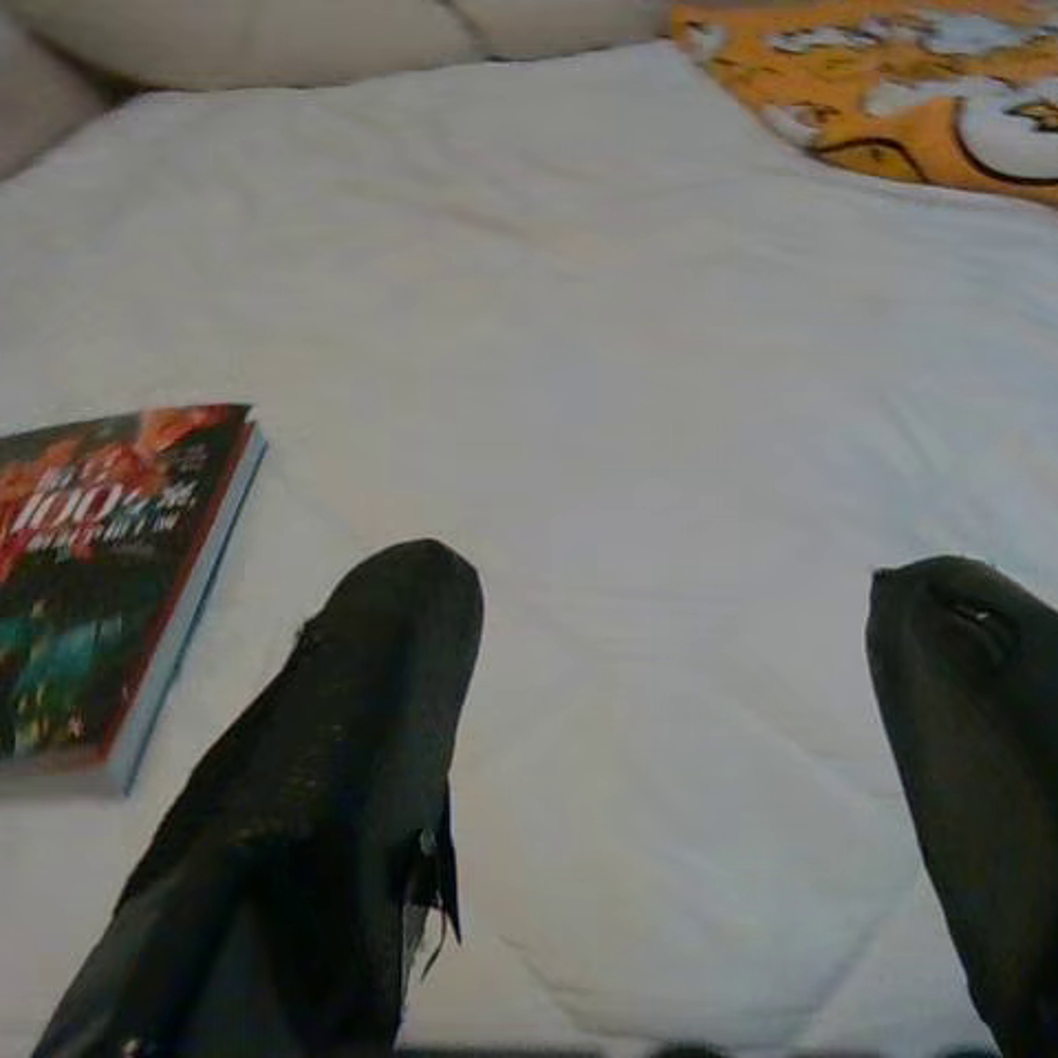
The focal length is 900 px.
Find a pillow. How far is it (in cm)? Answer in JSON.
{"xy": [188, 34], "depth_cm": 102.5}
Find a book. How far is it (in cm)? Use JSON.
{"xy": [56, 560], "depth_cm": 35.7}
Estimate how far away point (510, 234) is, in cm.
64.8
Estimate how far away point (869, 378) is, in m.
0.465
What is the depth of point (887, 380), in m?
0.462
